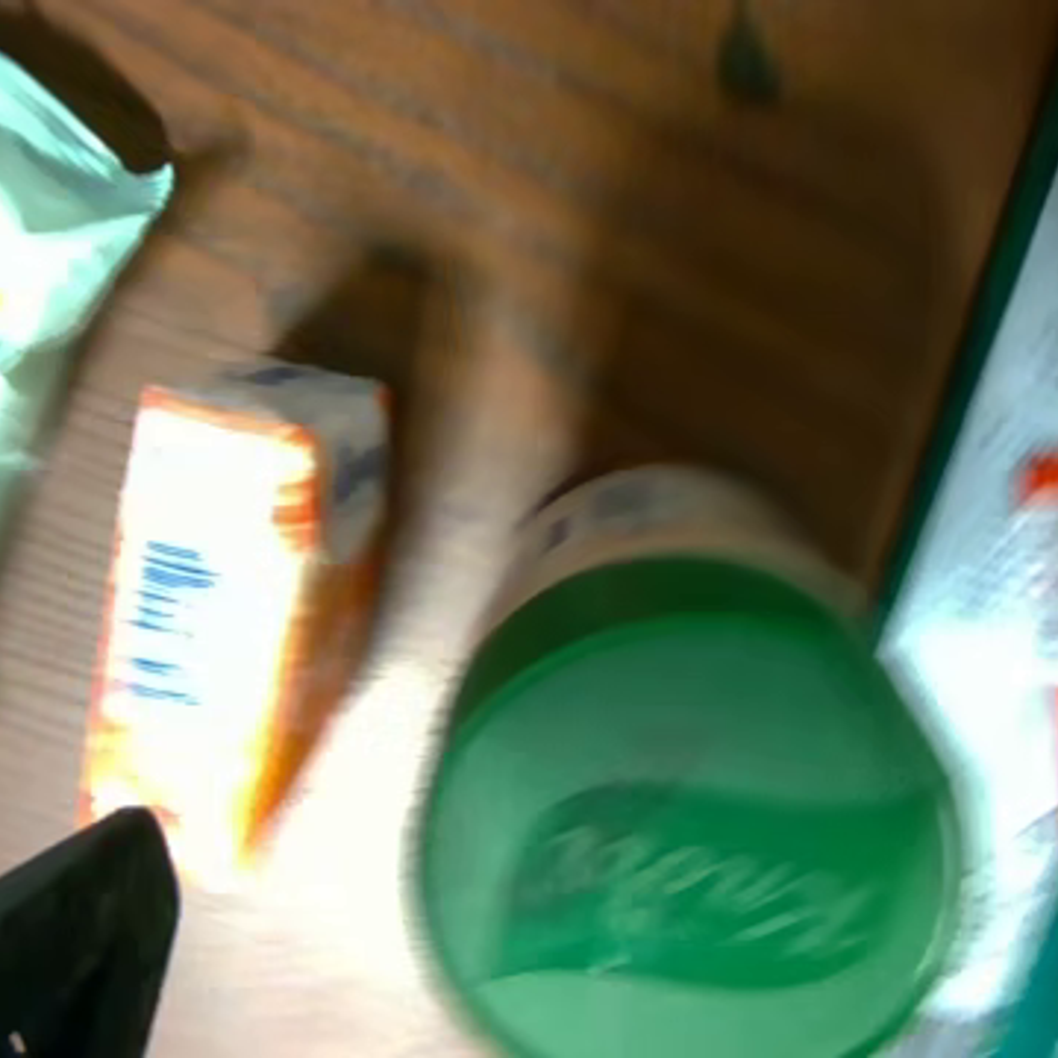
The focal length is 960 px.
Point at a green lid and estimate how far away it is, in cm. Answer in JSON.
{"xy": [686, 871], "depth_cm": 10.1}
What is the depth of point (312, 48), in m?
0.162
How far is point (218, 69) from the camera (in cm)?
16.3
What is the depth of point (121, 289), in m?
0.171
